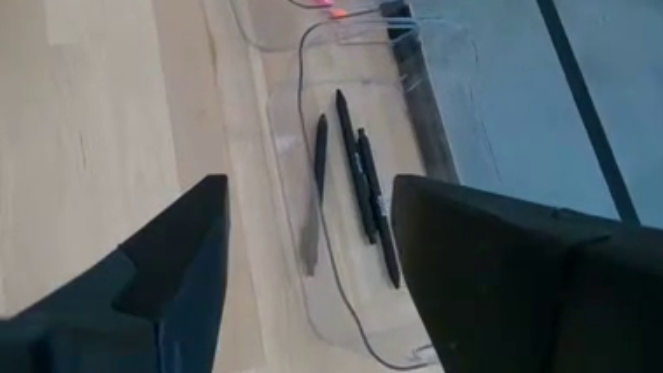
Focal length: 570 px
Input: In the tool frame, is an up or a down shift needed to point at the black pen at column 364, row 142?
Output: down
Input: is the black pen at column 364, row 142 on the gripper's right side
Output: yes
